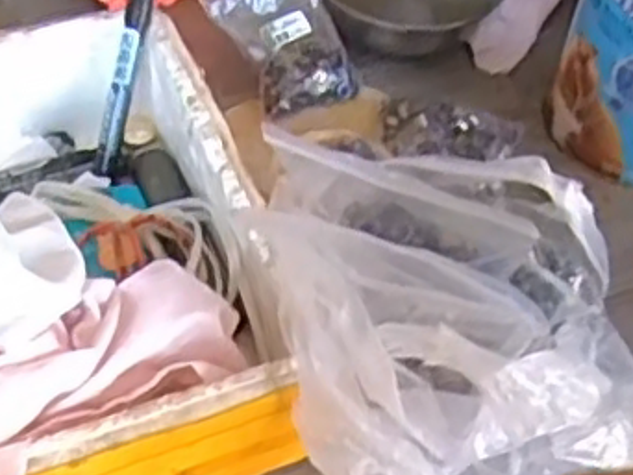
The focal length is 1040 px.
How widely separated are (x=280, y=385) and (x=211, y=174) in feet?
0.468

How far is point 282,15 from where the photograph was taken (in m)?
0.735

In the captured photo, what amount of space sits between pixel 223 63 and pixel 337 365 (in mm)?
338

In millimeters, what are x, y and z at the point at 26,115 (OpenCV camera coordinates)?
(-181, -76, 649)

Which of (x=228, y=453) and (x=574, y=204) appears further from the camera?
(x=574, y=204)

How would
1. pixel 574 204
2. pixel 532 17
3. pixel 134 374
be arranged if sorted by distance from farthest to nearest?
pixel 532 17
pixel 574 204
pixel 134 374

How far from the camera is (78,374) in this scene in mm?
468

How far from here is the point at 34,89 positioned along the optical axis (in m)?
0.638

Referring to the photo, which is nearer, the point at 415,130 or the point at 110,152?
the point at 110,152

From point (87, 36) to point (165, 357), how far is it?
23.2 centimetres

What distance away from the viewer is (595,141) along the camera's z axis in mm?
702

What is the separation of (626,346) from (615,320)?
19 millimetres

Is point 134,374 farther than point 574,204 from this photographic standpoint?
No

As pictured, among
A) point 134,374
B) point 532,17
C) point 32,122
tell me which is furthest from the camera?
point 532,17

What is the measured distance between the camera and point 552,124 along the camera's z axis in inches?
28.77

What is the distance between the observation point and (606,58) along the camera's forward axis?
2.155 feet

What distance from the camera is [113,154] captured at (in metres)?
0.627

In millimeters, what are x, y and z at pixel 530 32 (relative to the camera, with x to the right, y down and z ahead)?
(159, -153, 790)

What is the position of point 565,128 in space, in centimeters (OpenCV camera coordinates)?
(16.9, -7.4, 71.8)

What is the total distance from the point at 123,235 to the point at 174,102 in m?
0.086

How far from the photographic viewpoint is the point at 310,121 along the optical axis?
2.350 ft

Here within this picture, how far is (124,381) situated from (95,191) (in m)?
0.157

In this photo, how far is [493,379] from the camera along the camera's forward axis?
437mm
